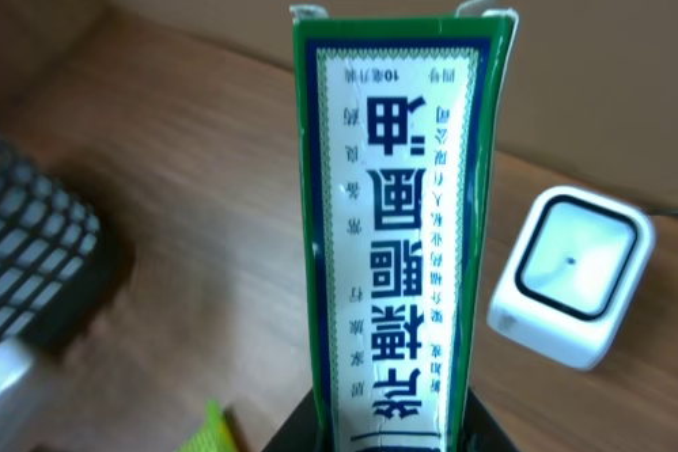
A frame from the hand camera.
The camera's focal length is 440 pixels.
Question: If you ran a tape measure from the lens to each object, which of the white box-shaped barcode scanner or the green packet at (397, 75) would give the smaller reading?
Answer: The green packet.

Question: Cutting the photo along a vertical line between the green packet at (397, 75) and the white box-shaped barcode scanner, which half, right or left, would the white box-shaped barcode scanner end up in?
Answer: Right.

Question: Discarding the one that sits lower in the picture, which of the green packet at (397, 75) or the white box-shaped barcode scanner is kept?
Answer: The green packet.

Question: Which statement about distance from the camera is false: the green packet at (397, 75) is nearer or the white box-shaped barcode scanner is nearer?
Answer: The white box-shaped barcode scanner is nearer.

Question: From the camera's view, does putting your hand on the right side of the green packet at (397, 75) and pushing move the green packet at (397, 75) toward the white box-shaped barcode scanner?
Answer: No.

